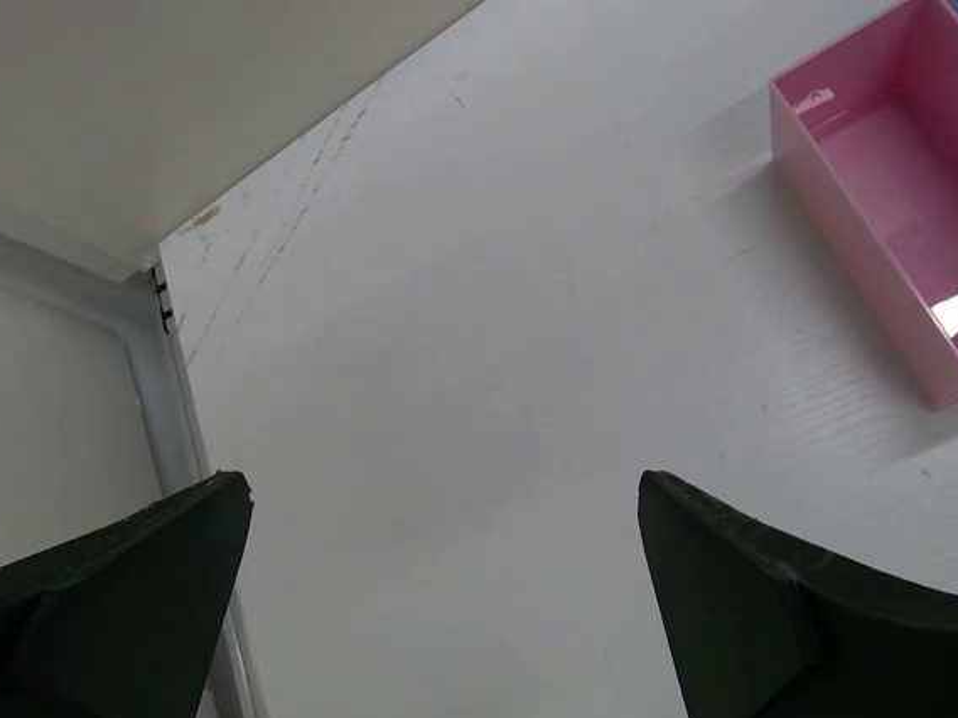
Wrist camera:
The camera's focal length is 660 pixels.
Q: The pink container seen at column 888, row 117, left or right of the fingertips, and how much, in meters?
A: Should be 0.234m right.
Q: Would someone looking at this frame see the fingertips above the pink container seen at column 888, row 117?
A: No.
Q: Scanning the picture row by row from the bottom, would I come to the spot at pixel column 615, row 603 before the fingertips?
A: Yes.
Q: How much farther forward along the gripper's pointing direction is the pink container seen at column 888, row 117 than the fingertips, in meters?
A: Still 0.261m.
